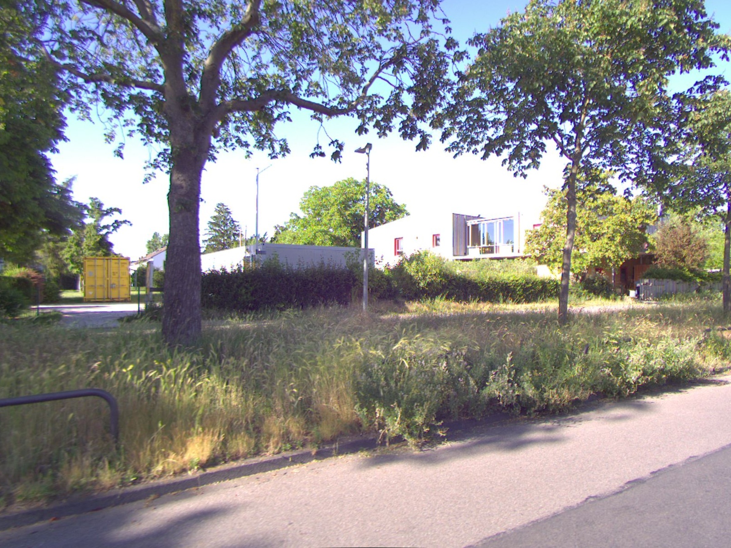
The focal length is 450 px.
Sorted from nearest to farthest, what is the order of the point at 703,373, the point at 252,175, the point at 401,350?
the point at 401,350 < the point at 703,373 < the point at 252,175

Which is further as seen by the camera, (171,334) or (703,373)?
(703,373)

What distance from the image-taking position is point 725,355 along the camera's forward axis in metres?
8.65

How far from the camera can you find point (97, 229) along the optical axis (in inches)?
1880

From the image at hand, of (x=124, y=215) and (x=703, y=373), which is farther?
(x=124, y=215)

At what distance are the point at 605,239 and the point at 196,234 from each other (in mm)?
24453

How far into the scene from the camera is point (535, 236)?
90.7ft

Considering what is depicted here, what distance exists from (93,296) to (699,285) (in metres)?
41.9

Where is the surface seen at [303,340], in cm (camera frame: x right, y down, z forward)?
(-78, 81, 569)

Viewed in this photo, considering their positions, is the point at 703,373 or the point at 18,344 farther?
the point at 703,373

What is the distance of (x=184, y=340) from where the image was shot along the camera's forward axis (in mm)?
6113

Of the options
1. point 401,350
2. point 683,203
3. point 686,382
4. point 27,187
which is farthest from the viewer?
point 683,203

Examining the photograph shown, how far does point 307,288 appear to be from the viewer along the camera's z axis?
1698 centimetres

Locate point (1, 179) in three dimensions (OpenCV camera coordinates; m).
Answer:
(-8.79, -2.19, 11.05)

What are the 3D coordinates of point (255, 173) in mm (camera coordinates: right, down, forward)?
(-4836, -4245, 19956)

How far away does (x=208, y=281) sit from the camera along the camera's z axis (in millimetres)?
15108

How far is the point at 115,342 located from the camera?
225 inches

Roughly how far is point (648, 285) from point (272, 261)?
2603 cm

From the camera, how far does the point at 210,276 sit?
49.9 feet

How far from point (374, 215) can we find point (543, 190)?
3874 cm

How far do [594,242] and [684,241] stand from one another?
13543 mm

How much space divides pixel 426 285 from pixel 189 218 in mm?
14216

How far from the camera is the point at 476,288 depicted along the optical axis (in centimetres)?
2136
